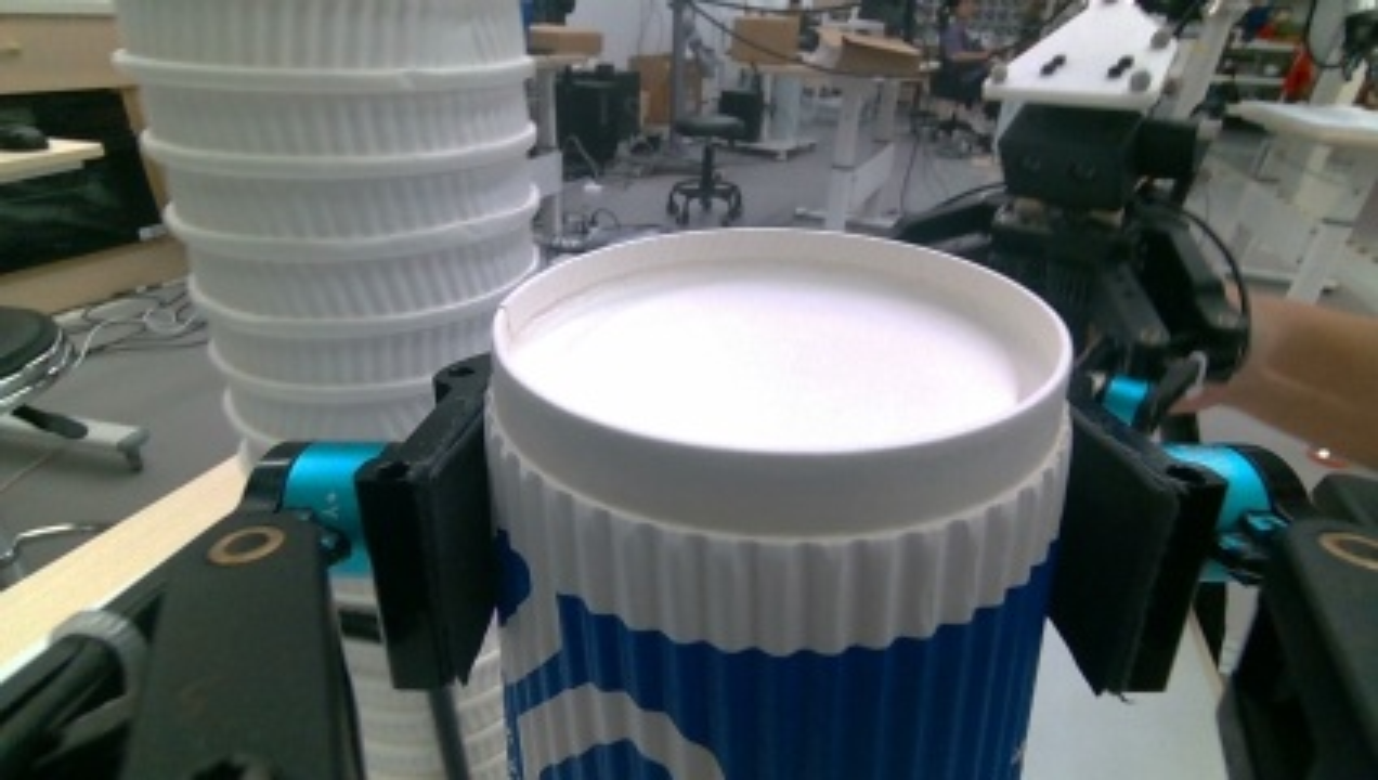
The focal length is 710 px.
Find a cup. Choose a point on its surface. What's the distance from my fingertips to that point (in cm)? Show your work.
Where the fingertips would meet: pixel (749, 436), depth ≈ 11.4 cm
Cup: pixel (781, 537), depth ≈ 6.0 cm
Forward = object depth - fingertip depth = 6.0 - 11.4 = -5.4 cm
Right of the fingertips ≈ -0.2 cm
Down from the fingertips ≈ 0.5 cm
Total distance = √(forward² + right² + down²) = √((-5.4)² + (-0.2)² + 0.5²) = 5.4 cm
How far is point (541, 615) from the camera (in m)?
0.075
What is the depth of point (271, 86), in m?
0.120
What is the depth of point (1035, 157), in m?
0.239
